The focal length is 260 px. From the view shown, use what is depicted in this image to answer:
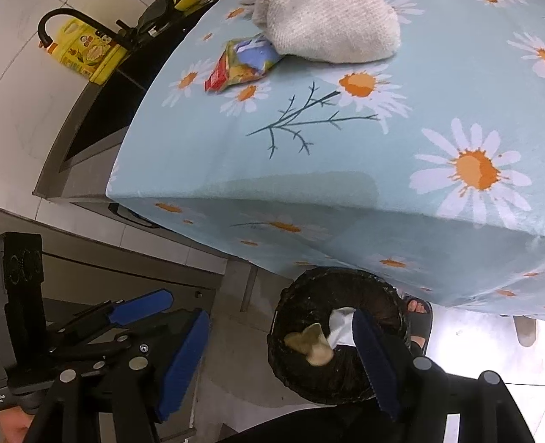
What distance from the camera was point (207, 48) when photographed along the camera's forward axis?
0.233 metres

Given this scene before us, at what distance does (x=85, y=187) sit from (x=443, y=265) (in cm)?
40.4

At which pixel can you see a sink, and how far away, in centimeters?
(86, 136), 50.4 centimeters

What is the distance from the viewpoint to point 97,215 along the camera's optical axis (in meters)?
0.644

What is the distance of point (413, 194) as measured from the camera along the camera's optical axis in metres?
0.092

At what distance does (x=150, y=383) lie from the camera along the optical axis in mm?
65

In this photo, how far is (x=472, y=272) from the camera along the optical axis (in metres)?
0.141

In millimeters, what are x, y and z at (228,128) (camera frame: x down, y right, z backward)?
(-60, -28, -157)

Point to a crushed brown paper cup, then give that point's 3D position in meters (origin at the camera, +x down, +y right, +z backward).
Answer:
[309,343], at (0.224, 0.069, -0.439)

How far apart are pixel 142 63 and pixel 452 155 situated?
702 millimetres

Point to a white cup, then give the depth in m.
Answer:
(343, 327), 0.454 m

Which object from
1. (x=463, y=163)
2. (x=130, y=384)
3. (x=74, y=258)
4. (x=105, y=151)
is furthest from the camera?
(x=74, y=258)

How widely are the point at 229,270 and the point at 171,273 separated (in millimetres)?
313

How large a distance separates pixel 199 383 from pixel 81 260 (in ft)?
2.821

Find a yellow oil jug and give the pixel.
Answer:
(86, 52)

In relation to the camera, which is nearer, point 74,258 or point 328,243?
point 328,243

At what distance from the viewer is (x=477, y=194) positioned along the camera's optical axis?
0.078 m

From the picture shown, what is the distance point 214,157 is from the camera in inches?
6.09

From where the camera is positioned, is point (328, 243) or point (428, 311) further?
point (428, 311)

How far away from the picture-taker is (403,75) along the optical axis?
110mm

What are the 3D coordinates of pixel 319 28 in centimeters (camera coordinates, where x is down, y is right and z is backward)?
(-9.4, 2.2, -9.9)
